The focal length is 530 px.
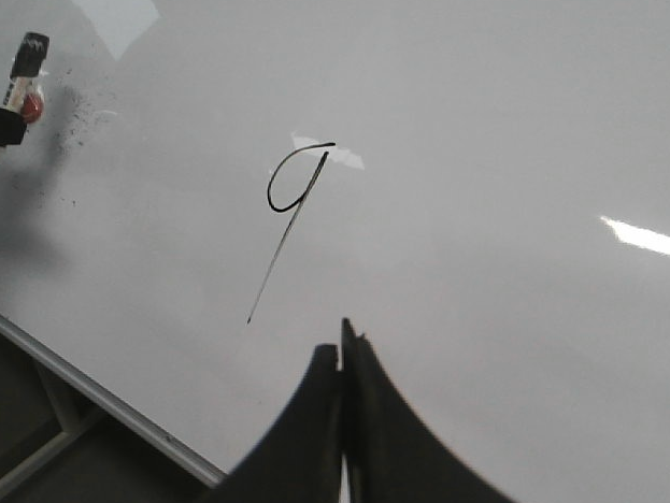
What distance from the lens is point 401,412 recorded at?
0.08 metres

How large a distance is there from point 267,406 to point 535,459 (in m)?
0.20

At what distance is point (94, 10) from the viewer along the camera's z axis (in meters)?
0.54

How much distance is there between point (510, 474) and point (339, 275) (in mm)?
172

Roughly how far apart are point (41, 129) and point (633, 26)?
1.822 feet

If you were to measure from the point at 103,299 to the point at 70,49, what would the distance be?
0.861 ft

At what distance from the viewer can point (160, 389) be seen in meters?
0.49

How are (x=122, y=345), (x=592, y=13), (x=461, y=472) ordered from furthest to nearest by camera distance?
(x=122, y=345) → (x=592, y=13) → (x=461, y=472)

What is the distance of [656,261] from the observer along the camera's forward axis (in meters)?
0.30

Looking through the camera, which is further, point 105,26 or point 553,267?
point 105,26

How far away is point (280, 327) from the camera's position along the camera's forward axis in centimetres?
42.5

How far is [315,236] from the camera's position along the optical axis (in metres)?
0.41

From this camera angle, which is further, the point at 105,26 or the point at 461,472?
the point at 105,26

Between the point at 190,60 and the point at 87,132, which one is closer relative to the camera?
the point at 190,60

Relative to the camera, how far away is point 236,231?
1.477 ft

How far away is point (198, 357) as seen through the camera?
18.35 inches

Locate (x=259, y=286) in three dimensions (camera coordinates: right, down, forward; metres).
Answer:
(-0.062, 0.029, 0.436)

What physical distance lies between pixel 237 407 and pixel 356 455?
0.38 meters

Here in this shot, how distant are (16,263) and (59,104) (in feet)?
0.60

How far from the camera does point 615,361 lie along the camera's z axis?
0.31m

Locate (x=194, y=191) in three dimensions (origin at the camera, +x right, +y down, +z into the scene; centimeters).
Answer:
(-12.6, -5.4, 47.4)

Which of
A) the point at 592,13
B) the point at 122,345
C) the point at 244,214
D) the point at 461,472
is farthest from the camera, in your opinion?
the point at 122,345

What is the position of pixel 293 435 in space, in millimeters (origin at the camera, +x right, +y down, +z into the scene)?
(-6, 27, 78)
